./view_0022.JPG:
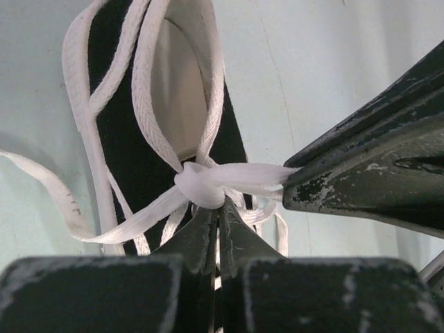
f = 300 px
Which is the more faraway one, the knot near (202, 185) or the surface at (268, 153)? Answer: the surface at (268, 153)
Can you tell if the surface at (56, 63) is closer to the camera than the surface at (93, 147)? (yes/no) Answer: no
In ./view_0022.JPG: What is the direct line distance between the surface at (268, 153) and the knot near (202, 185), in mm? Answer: 152 millimeters
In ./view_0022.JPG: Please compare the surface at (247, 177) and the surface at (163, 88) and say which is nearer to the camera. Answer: the surface at (247, 177)
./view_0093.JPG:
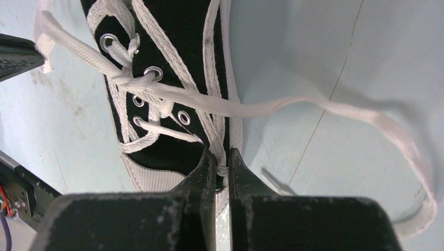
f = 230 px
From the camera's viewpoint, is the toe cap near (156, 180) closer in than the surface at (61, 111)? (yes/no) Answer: yes
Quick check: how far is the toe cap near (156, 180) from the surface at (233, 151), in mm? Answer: 63 millimeters
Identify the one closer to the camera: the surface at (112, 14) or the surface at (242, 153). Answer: the surface at (112, 14)
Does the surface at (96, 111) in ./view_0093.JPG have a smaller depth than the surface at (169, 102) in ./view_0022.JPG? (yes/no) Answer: no
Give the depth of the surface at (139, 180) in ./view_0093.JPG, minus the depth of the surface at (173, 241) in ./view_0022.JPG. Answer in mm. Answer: 74 millimeters
